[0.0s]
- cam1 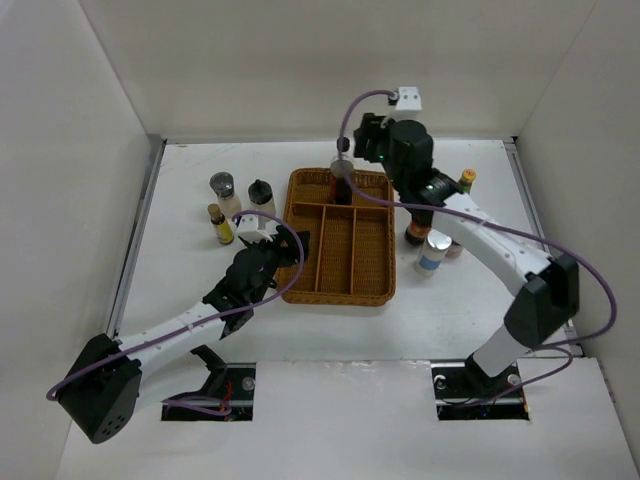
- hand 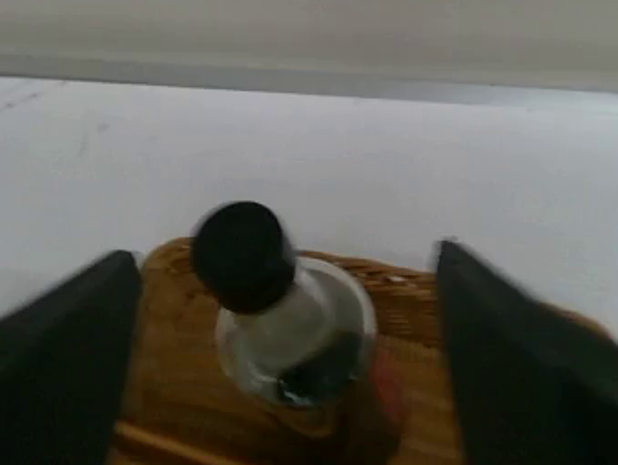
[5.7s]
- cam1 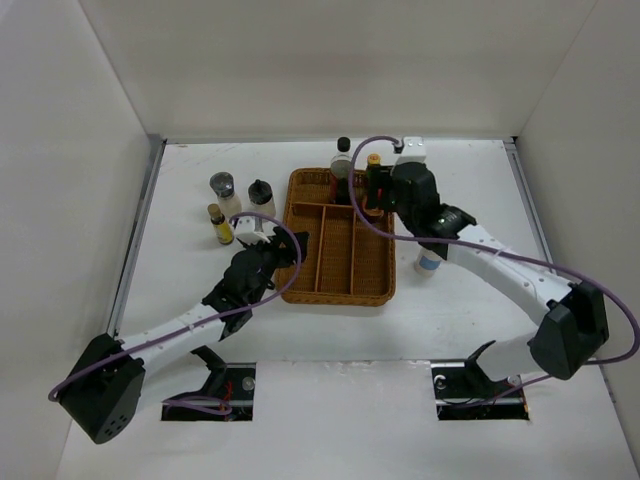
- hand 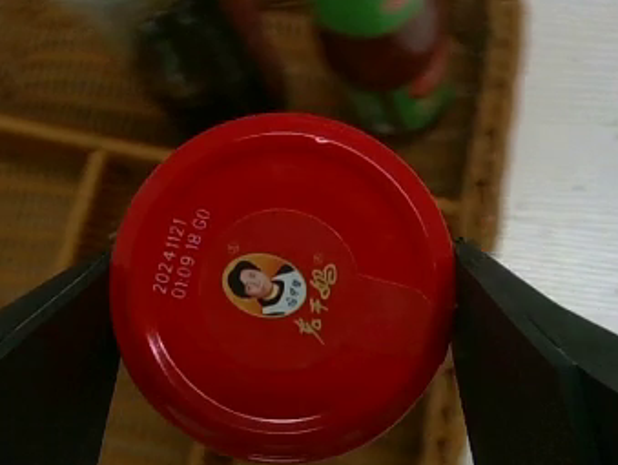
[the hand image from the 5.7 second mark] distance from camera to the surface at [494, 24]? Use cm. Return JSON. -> {"answer_cm": 32.3}
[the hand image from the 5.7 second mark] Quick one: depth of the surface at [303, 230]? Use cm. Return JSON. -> {"answer_cm": 13.5}
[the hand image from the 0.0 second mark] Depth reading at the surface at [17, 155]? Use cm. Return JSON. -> {"answer_cm": 59.6}
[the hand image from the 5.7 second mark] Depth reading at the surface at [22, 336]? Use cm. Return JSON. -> {"answer_cm": 9.1}
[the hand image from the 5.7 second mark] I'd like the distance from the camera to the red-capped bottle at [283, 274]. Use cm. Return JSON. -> {"answer_cm": 13.4}
